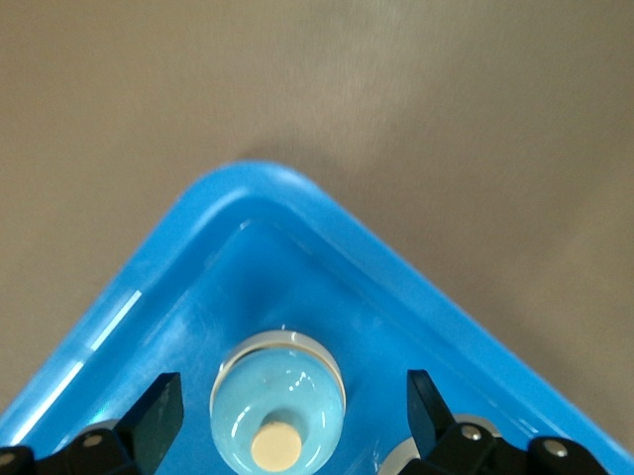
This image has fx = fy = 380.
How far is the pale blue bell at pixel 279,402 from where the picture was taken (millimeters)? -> 157 millimeters
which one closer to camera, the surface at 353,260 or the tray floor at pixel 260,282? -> the surface at 353,260
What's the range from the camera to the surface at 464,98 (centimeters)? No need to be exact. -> 19 centimeters
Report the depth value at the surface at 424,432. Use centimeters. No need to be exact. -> 12 centimeters
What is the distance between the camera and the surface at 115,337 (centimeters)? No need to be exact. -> 15 centimeters
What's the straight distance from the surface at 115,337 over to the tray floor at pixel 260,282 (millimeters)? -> 65 millimeters
